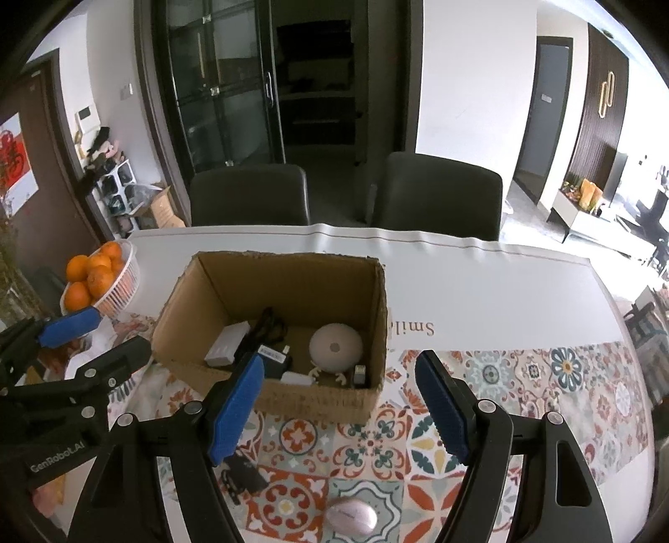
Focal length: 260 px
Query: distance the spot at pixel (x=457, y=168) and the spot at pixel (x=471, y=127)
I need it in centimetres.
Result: 68.0
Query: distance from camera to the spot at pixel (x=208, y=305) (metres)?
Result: 0.329
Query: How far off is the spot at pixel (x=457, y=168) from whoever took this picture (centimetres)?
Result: 61.3
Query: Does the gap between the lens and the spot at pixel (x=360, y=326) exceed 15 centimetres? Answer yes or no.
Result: yes
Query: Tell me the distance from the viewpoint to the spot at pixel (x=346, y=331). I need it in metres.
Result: 0.338
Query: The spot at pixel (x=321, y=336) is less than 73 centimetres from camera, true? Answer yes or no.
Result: yes
